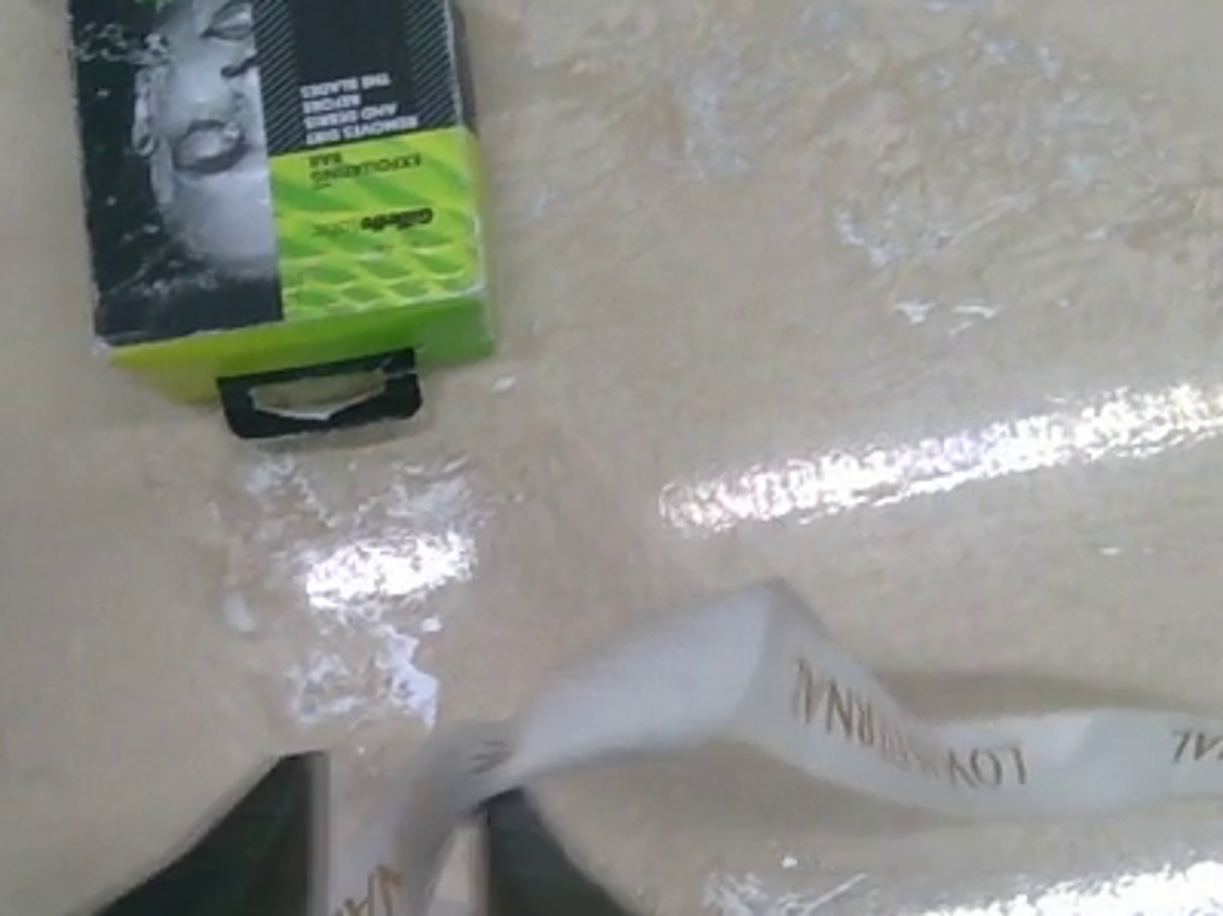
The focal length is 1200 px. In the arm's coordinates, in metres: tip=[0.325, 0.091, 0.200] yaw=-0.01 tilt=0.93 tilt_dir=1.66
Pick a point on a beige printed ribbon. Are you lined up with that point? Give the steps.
Beige printed ribbon: pixel (847, 727)
Going straight down, the gripper lands at: (508, 726)
Offset right in the image ≈ 0.091 m
Offset up in the image ≈ 0.001 m
Image right, in the arm's axes = (cos(yaw), sin(yaw)) = (cos(-0.01), sin(-0.01)) = (1.000, -0.010)
Image up, in the arm's axes = (-sin(yaw), cos(yaw)) = (0.010, 1.000)
Move = offset right × image right + offset up × image up = 0.091 × (1.000, -0.010) + 0.001 × (0.010, 1.000) = (0.091, 0.000) m
Goal = tip + move = (0.325, 0.091) + (0.091, 0.000) = (0.416, 0.091) m
Length of the move = √(0.091² + 0.000²) = 0.091 m
Lined up (within 0.02 m)? 0.091 ≥ 0.02, so no
